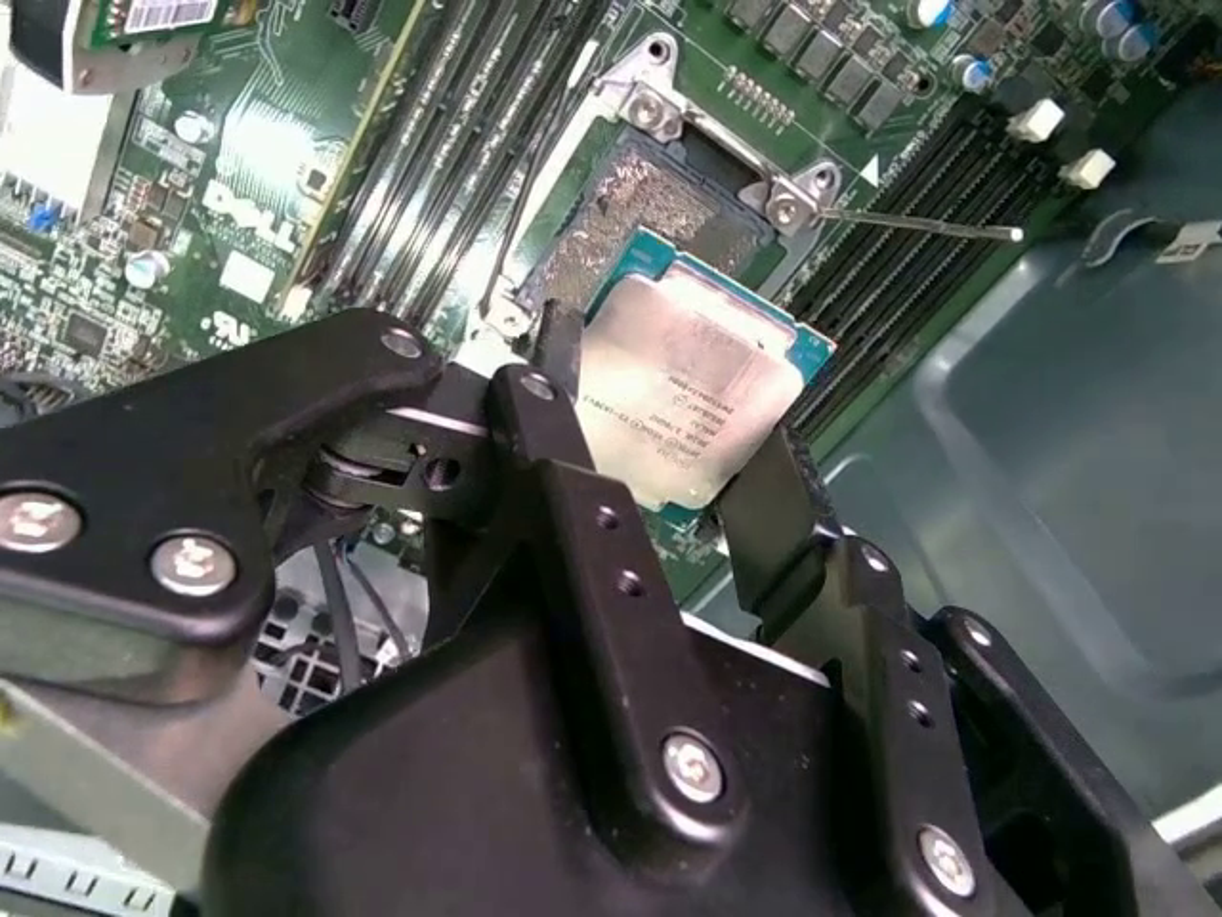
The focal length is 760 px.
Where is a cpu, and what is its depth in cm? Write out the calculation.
Location: (709, 375)
Edge pixels: (584, 329), (764, 438)
Span in the image = √((764 - 584)² + (438 - 329)²) = 210 px
Actual span ≈ 4.3 cm
Depth = focal length · actual span / span in the image = 760 · 4.3 / 210 = 15.6 cm
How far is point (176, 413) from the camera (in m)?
0.07
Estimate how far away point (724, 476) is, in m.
0.16
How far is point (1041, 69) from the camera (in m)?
0.19
